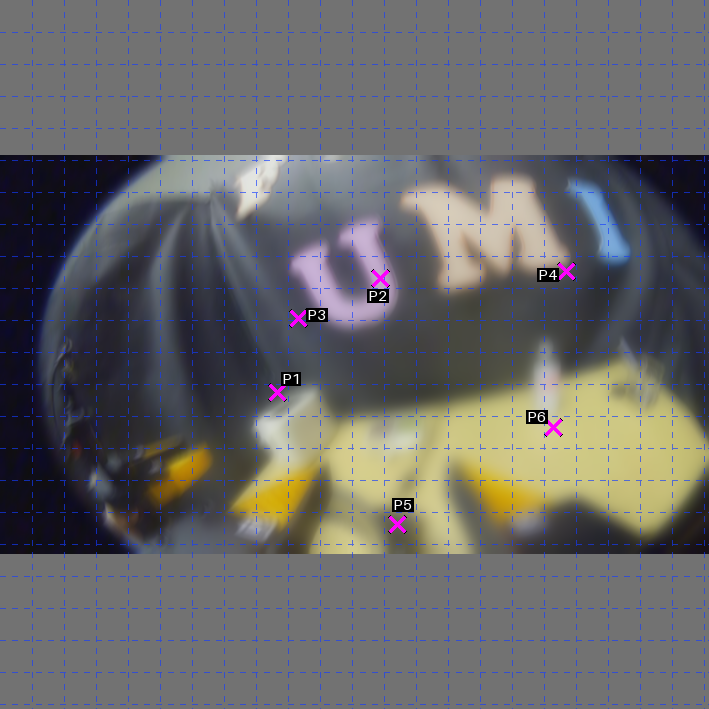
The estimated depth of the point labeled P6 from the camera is 33 cm.
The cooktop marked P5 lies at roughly 24 cm from the camera.
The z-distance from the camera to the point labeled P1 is 78 cm.
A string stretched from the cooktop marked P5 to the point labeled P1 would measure 64 cm.
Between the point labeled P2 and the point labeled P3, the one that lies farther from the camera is the point labeled P3.
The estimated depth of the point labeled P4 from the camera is 36 cm.
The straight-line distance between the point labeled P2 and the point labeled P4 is 48 cm.
